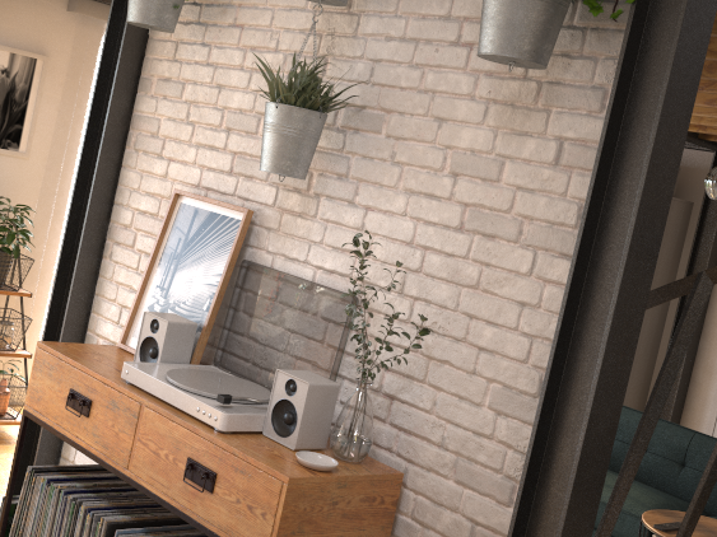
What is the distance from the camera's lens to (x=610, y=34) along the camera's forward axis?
281cm

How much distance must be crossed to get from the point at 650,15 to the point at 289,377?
51.1 inches

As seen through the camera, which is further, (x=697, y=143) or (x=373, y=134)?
(x=697, y=143)

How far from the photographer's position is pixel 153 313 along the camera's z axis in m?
3.54

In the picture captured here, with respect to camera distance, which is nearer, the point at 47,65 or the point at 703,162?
the point at 47,65

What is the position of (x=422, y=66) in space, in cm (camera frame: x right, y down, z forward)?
(18, -57, 322)

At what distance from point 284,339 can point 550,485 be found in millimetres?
1014

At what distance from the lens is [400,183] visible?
3235 mm

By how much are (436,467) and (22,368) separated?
391 cm

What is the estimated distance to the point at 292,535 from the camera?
2.83m

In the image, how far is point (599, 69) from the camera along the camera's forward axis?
9.27 ft

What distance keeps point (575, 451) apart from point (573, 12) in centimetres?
109

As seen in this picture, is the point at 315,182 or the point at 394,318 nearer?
the point at 394,318

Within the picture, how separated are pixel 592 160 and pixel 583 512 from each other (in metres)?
0.83

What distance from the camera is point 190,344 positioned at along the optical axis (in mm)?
3547

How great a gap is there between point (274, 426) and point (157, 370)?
47cm

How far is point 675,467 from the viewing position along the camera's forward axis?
6.14m

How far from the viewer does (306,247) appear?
3.47 meters

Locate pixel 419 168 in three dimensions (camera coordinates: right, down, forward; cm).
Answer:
(17, -28, 319)

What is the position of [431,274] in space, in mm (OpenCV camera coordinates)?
(196, 14, 3127)

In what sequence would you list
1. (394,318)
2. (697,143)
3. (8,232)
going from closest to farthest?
(394,318)
(8,232)
(697,143)

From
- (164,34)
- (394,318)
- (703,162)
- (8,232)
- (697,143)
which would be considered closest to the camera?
(394,318)

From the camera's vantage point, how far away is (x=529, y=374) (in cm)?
289
